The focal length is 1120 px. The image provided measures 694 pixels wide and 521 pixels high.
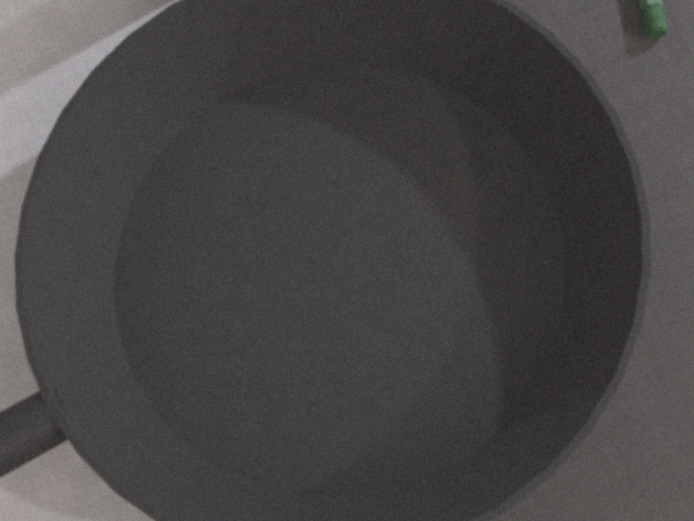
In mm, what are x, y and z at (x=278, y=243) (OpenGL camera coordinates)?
(-28, 7, -463)

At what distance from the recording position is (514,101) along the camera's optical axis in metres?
0.459

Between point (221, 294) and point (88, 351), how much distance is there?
59 mm

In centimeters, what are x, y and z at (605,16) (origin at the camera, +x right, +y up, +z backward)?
(11.1, 10.5, -48.4)

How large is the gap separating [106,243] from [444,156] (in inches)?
5.75

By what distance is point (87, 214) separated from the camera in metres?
0.457

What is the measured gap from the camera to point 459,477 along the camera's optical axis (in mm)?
417

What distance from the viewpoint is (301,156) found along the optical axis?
18.65 inches

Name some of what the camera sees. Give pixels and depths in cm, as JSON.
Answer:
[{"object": "pan", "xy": [316, 270], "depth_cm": 45.8}]

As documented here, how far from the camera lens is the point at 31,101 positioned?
0.502 metres

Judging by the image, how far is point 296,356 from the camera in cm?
44.8

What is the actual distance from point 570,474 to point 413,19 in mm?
194

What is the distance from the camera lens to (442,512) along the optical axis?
398 mm

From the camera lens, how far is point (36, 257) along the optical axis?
0.434 meters

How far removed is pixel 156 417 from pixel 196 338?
0.035m
